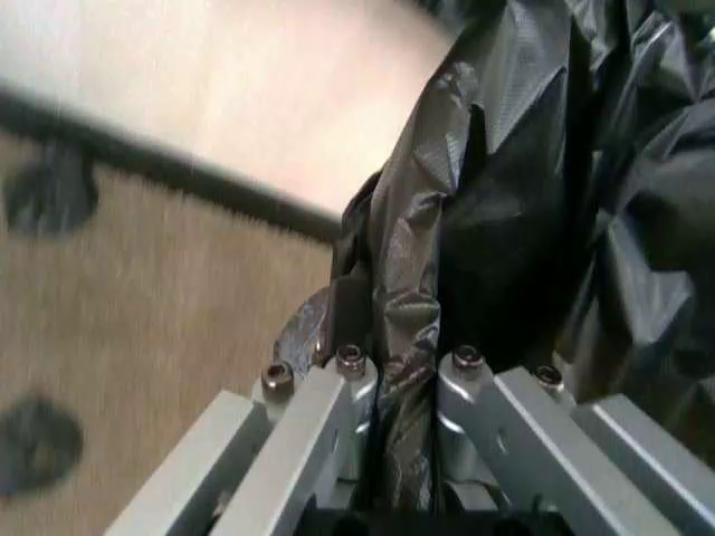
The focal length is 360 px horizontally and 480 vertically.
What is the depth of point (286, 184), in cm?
43.9
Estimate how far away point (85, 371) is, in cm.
33.3
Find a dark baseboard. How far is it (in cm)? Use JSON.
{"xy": [26, 117], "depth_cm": 33.4}
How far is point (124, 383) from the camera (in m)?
0.349
